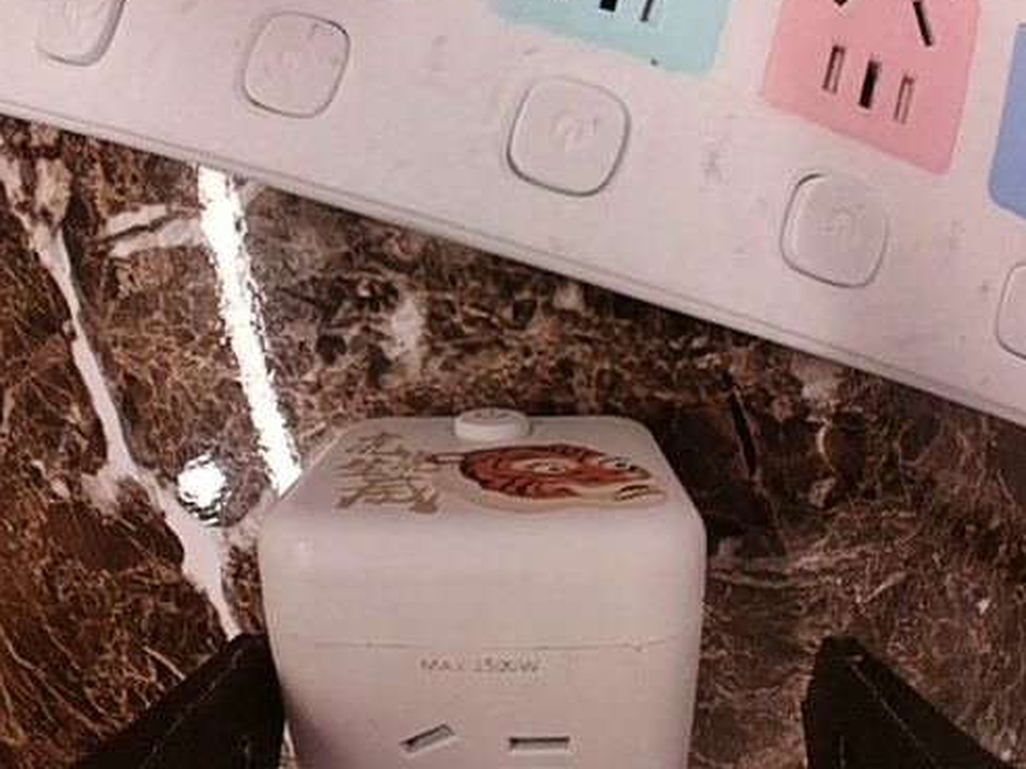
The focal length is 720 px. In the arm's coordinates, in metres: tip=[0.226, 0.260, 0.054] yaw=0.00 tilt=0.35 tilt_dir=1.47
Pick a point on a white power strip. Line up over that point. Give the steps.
White power strip: at (670, 84)
Where the gripper would land: (548, 683)
Error right in the image ≈ 0.018 m
Error up in the image ≈ 0.085 m
Image right, in the arm's axes = (cos(yaw), sin(yaw)) = (cos(0.00), sin(0.00)) = (1.000, 0.000)
Image up, in the arm's axes = (-sin(yaw), cos(yaw)) = (0.000, 1.000)
Move = error right × image right + error up × image up = 0.018 × (1.000, 0.000) + 0.085 × (0.000, 1.000) = (0.018, 0.085) m
New position = tip + move = (0.226, 0.260) + (0.018, 0.085) = (0.244, 0.345) m
Distance to move = √(0.018² + 0.085²) = 0.087 m
Lined up already (within 0.02 m)? 0.087 ≥ 0.02, so no
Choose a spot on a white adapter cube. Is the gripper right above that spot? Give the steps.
White adapter cube: at (484, 578)
Where the gripper would land: (548, 683)
Error right in the image ≈ -0.008 m
Error up in the image ≈ 0.025 m
Image right, in the arm's axes = (cos(yaw), sin(yaw)) = (cos(0.00), sin(0.00)) = (1.000, 0.000)
Image up, in the arm's axes = (-sin(yaw), cos(yaw)) = (0.000, 1.000)
Move = error right × image right + error up × image up = -0.008 × (1.000, 0.000) + 0.025 × (0.000, 1.000) = (-0.008, 0.025) m
New position = tip + move = (0.226, 0.260) + (-0.008, 0.025) = (0.218, 0.285) m
Distance to move = √((-0.008)² + 0.025²) = 0.026 m
Lined up (within 0.02 m)? 0.026 ≥ 0.02, so no
